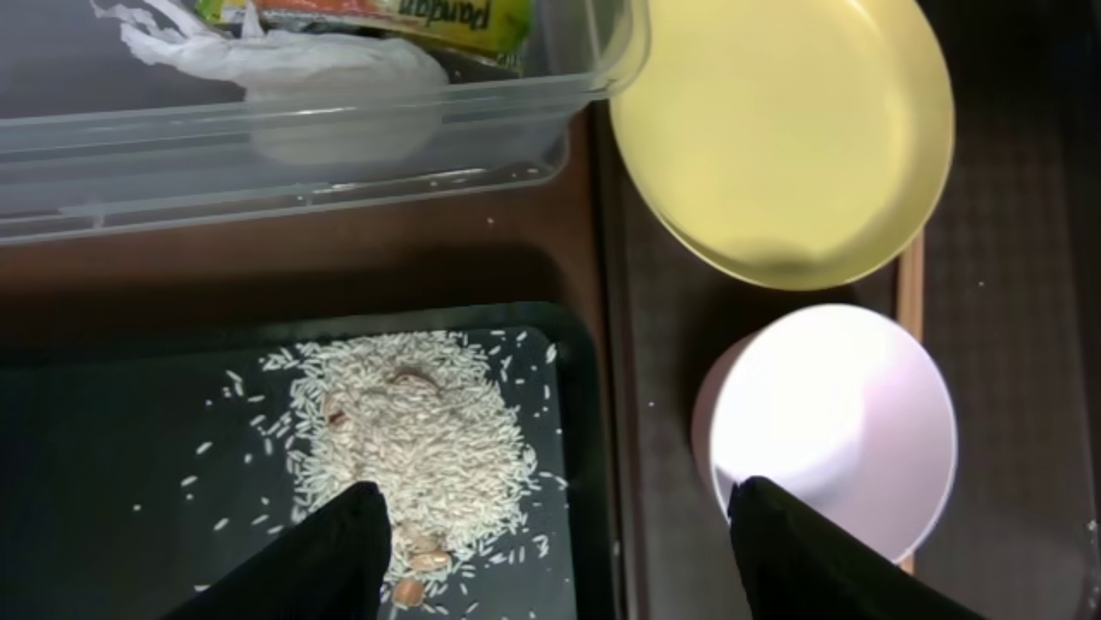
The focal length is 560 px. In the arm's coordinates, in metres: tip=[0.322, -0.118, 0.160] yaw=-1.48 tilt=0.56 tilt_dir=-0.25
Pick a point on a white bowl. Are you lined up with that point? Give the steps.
White bowl: pixel (823, 415)
Where the gripper would land: (479, 408)
Gap right in the image ~ 0.175 m
Gap up in the image ~ -0.006 m
Image right, in the arm's axes = (cos(yaw), sin(yaw)) = (cos(-1.48), sin(-1.48)) = (0.091, -0.996)
Image up, in the arm's axes = (-sin(yaw), cos(yaw)) = (0.996, 0.091)
Move = gap right * image right + gap up * image up = 0.175 * (0.091, -0.996) + (-0.006) * (0.996, 0.091) = (0.010, -0.175) m
Goal = tip + move = (0.322, -0.118) + (0.010, -0.175) = (0.332, -0.293) m
Distance to move = sqrt(0.010**2 + (-0.175)**2) = 0.175 m
Lined up (within 0.02 m)? 0.175 >= 0.02, so no
